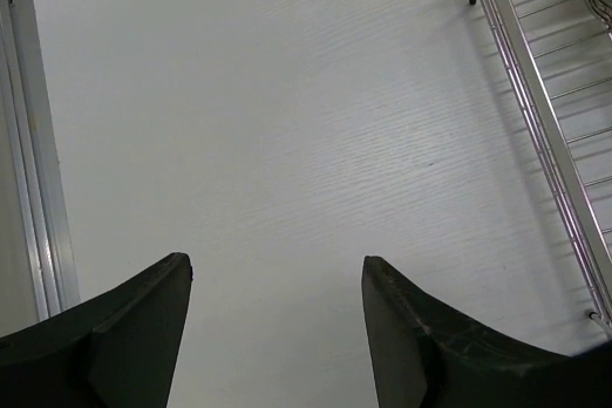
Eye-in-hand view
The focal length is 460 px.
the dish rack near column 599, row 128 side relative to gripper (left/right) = right
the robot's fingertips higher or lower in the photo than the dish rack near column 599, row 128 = lower
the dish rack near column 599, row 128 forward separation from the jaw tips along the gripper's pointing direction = 15.8 cm
